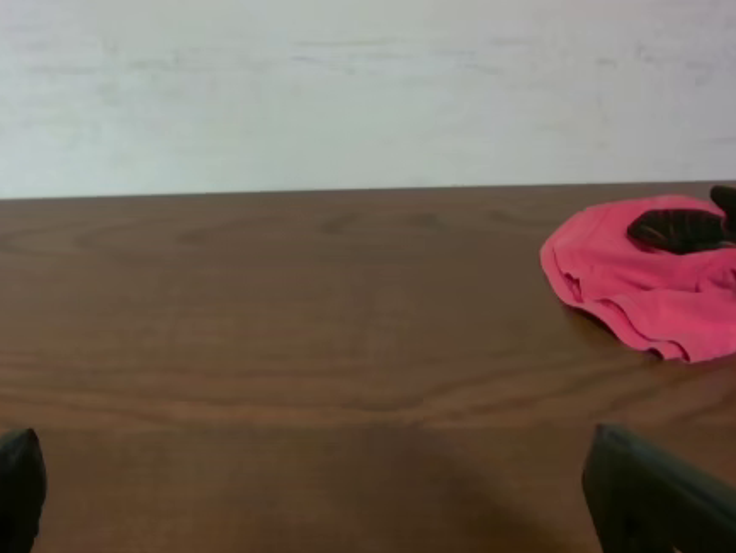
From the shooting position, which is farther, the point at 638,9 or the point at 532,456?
the point at 638,9

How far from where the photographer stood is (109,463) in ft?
0.961

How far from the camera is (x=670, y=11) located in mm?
550

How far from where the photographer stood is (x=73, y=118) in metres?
0.556

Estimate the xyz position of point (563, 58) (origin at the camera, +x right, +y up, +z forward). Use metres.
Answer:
(0.192, 0.216, 0.566)

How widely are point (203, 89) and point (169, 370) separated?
0.323 metres

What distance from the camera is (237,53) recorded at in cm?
53.8

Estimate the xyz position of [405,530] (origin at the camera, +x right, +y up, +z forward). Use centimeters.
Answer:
(1.7, -12.2, 26.9)

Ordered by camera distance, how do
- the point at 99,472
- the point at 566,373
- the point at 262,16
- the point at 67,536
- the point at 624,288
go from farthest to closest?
the point at 262,16, the point at 624,288, the point at 566,373, the point at 99,472, the point at 67,536

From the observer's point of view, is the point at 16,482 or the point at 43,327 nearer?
the point at 16,482

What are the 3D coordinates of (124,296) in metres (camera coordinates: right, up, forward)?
(-0.199, -0.017, 0.432)

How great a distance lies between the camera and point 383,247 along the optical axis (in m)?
0.508

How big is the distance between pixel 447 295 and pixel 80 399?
27.5 centimetres

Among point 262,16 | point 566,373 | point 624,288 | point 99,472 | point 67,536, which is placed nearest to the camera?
point 67,536

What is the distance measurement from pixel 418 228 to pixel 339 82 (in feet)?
0.565

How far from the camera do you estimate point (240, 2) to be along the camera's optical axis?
0.514 metres

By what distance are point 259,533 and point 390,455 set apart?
0.082m

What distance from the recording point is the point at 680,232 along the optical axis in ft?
1.583

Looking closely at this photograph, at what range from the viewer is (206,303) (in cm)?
42.5

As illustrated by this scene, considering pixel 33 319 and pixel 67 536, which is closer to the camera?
pixel 67 536

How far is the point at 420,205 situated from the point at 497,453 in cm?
32.3

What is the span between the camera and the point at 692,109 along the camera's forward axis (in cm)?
60.3

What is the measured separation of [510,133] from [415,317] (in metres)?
0.284
